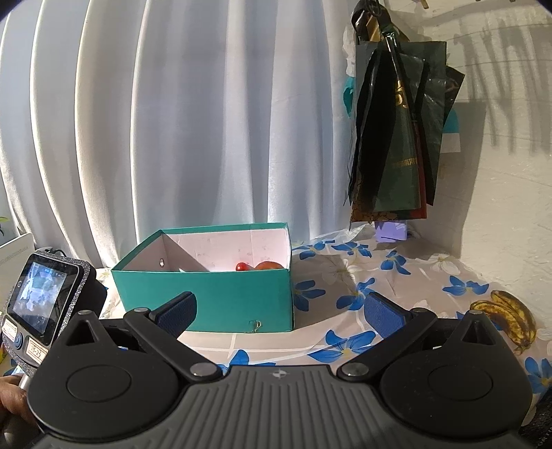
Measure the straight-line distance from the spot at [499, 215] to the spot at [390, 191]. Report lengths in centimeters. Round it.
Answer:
26
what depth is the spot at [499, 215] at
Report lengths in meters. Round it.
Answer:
0.39
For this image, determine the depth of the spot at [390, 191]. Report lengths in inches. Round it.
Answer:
17
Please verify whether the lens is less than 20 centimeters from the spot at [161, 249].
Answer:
No
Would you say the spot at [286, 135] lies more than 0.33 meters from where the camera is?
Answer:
Yes
